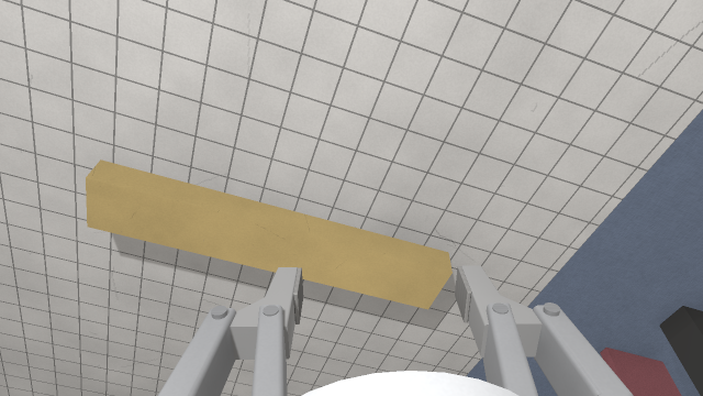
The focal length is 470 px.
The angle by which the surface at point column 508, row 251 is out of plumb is 90 deg.
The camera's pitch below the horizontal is 52 deg.
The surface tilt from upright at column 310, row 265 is 90 deg.
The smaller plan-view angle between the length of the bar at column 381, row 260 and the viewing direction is 75 deg.
